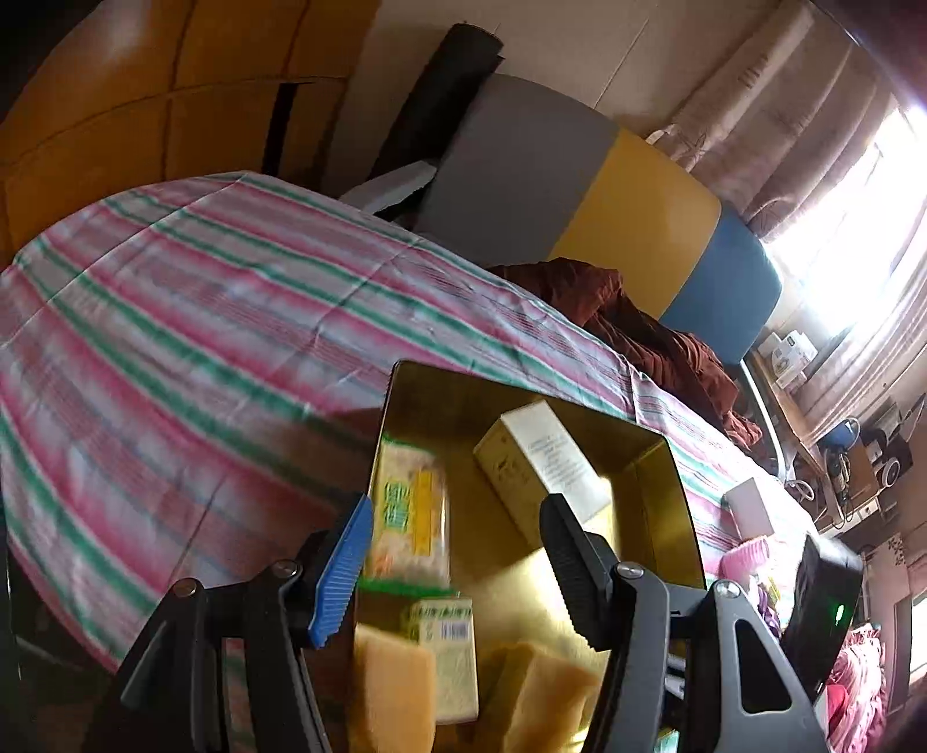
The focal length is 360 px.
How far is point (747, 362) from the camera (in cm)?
107.7
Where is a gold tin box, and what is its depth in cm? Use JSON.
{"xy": [665, 481], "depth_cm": 30.1}
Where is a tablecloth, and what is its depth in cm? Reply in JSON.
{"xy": [173, 359], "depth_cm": 23.0}
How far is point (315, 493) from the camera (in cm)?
22.3
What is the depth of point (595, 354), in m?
0.458
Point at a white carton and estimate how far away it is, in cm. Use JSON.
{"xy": [542, 463], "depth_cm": 23.8}
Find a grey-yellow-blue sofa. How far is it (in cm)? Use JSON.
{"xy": [626, 214], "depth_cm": 77.6}
